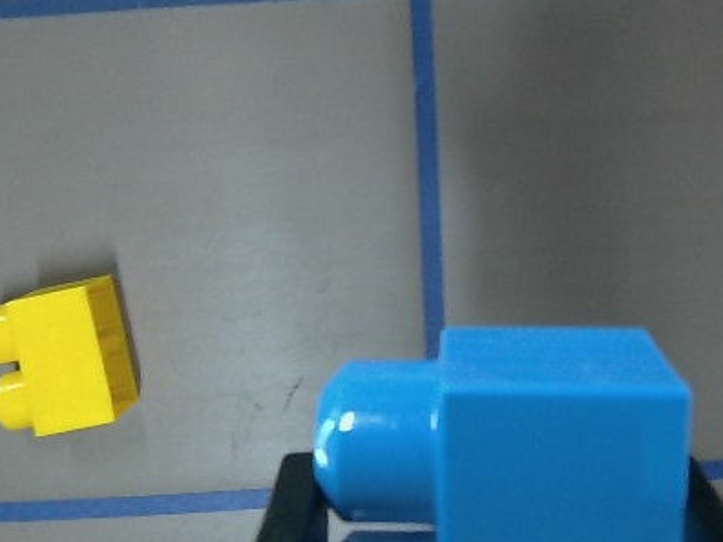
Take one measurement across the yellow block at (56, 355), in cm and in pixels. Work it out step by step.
True span ≈ 6.4 cm
Edge pixels: (42, 291), (73, 430)
Span in pixels = √((73 - 42)² + (430 - 291)²) = 142 px
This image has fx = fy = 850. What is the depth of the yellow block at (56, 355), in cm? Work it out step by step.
Depth = focal length × true span / span in pixels = 850 × 6.4 / 142 = 38.3 cm
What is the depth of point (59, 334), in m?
0.38
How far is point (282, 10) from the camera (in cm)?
39.6
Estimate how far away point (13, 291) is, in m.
0.41
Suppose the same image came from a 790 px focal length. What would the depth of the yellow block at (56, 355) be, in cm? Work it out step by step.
Depth = focal length × true span / span in pixels = 790 × 6.4 / 142 = 35.6 cm
